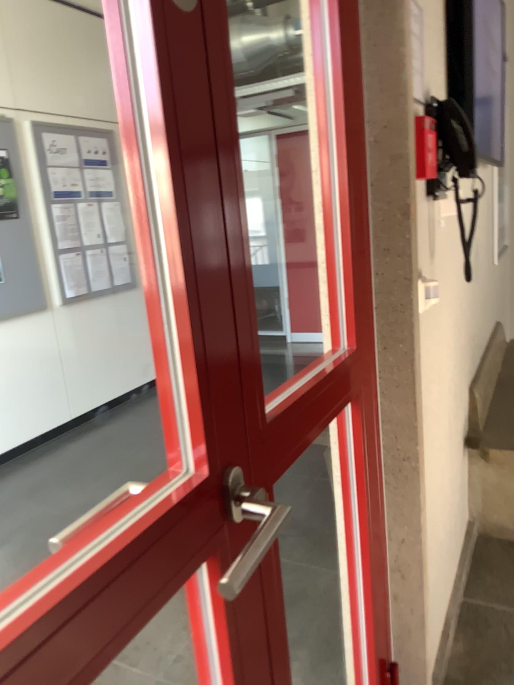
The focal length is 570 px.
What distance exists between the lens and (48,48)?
149 inches

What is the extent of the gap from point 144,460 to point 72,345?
1.09 meters

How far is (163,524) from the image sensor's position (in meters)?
0.57

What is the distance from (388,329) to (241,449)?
63cm

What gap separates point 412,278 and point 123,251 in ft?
12.0

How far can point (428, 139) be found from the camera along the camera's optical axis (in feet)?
4.48

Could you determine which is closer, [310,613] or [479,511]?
[310,613]

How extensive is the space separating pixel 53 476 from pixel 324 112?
284cm

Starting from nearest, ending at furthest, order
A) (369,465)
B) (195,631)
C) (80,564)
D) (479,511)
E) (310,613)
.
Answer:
(80,564) → (195,631) → (369,465) → (310,613) → (479,511)

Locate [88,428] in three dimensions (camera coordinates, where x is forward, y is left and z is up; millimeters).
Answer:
(4086, 1222, -632)

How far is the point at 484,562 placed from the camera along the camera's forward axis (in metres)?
2.17

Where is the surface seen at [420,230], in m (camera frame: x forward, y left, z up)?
(1.54, -0.44, 0.30)

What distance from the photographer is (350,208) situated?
109cm

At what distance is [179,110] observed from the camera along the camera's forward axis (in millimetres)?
583

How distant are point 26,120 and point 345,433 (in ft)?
11.0

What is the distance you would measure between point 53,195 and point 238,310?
354 cm

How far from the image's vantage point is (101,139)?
423 centimetres

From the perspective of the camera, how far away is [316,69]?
1061mm

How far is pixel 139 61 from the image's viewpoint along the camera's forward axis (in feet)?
1.77

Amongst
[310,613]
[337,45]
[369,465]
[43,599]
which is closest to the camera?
[43,599]

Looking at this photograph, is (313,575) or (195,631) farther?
(313,575)

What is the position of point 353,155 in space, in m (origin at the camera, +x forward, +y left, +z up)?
(1.10, -0.19, 0.36)
